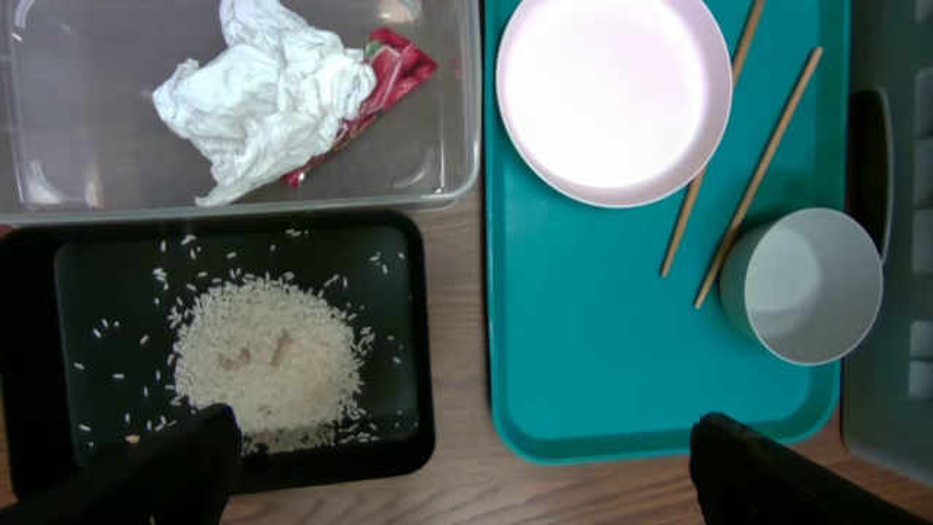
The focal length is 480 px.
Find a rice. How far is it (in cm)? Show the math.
Pixel: (286, 381)
Endpoints: (183, 325), (348, 408)
Size in pixels = sqrt((348 - 183)^2 + (408 - 325)^2) = 185 px
Physical size: about 13.5 cm
Distance from the camera = focal length * physical size / size in pixels = 480 * 13.5 / 185 = 35.0 cm
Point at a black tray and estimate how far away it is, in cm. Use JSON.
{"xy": [76, 269], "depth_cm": 33.1}
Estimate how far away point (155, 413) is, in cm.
34.4
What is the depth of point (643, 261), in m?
0.386
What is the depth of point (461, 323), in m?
0.372
